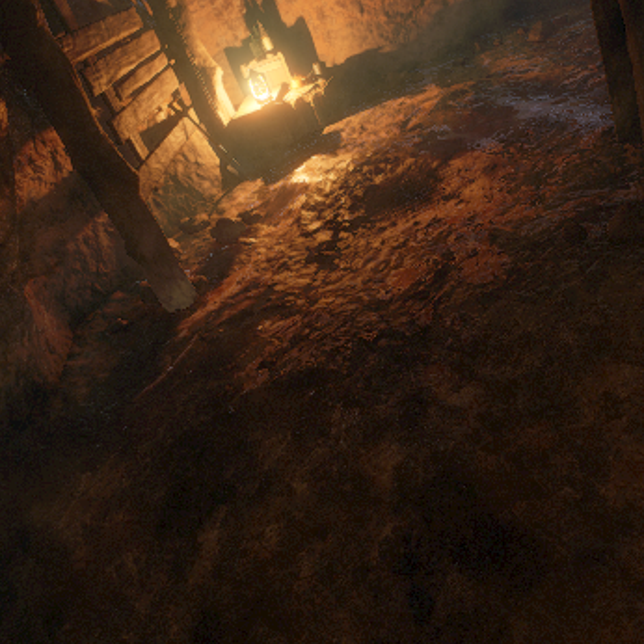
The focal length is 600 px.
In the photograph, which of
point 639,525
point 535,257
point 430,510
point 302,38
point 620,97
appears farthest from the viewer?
point 302,38

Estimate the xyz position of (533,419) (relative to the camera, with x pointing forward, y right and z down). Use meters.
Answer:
(3.04, 1.02, 0.44)

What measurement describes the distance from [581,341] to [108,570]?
8.80 ft

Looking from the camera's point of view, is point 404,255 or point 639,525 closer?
point 639,525

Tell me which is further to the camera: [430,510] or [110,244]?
[110,244]

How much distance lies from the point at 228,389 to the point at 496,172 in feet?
9.71

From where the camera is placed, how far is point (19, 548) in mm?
3706

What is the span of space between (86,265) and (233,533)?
3444 mm

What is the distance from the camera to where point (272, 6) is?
8.37 m

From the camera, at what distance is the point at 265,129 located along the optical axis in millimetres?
7525

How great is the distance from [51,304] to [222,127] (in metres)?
3.30

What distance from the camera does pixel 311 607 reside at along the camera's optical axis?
2.72 m

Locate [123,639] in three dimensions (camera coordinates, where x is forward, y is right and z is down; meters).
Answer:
(2.97, -0.90, 1.39)

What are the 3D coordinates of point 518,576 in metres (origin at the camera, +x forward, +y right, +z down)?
(2.57, 0.76, 0.95)

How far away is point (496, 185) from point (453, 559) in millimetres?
3256

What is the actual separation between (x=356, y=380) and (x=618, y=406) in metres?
1.37

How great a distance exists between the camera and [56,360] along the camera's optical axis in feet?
16.8

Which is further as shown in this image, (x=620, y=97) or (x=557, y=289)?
(x=620, y=97)

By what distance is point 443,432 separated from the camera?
3115mm

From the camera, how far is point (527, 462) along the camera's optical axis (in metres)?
2.90

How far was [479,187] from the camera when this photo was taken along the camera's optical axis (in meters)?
5.02

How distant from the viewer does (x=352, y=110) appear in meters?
7.68

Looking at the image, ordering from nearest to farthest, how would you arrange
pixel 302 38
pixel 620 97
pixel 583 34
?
pixel 620 97 < pixel 583 34 < pixel 302 38
